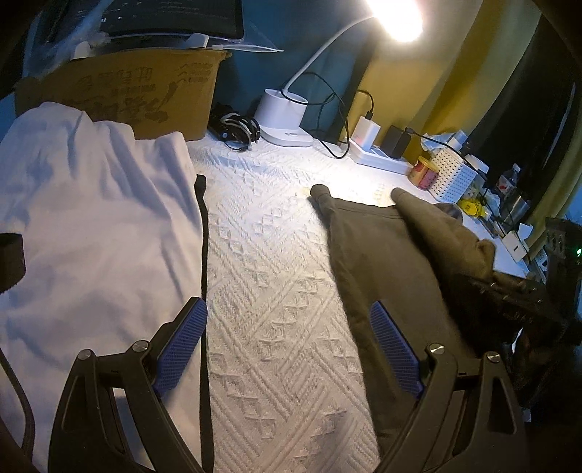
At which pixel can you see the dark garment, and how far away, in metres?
[382, 262], 0.208 metres

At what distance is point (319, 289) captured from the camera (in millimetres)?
177

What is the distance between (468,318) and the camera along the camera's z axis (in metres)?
0.176

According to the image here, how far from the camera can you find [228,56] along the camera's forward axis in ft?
0.655

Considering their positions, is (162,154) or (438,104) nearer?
(162,154)

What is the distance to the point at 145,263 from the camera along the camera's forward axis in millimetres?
119

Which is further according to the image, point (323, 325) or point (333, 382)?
point (323, 325)

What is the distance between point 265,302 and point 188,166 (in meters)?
0.130

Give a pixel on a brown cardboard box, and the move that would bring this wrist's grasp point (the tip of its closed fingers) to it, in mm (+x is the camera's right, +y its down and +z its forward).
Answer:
(145, 95), offset (-158, -194, 39)

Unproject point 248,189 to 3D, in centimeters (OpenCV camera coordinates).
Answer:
(-4.3, -5.3, 23.2)

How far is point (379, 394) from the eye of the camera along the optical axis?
124mm

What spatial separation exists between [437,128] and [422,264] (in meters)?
0.414

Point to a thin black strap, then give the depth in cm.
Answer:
(204,233), 17.0 cm

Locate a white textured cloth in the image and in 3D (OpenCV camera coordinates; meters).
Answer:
(262, 276), at (-0.020, 0.028, 0.168)

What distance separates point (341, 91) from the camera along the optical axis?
358 millimetres

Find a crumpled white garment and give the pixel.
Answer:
(91, 226)

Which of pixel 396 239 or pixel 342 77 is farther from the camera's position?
pixel 342 77

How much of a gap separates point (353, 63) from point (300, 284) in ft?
1.314

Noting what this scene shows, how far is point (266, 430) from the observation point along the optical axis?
0.094 metres

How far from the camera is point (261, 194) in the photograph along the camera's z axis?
234 mm

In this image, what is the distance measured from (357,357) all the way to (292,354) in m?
0.051

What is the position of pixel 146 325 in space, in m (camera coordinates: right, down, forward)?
(-0.077, 0.047, 0.097)
